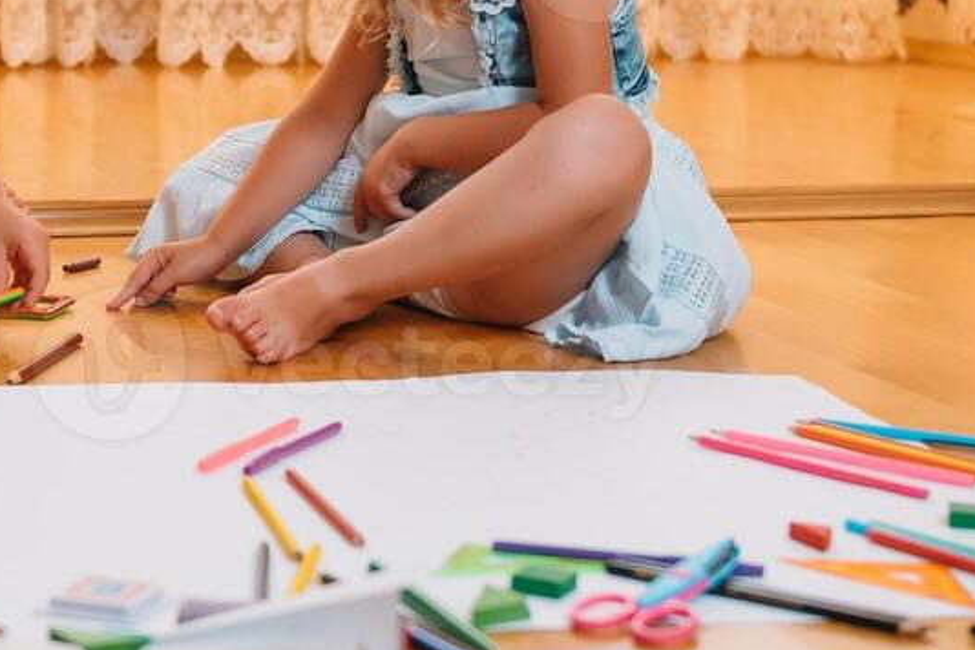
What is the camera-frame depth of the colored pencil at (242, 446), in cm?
118.8
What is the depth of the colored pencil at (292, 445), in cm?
119.5
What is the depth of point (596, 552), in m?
1.011
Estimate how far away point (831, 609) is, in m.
0.951
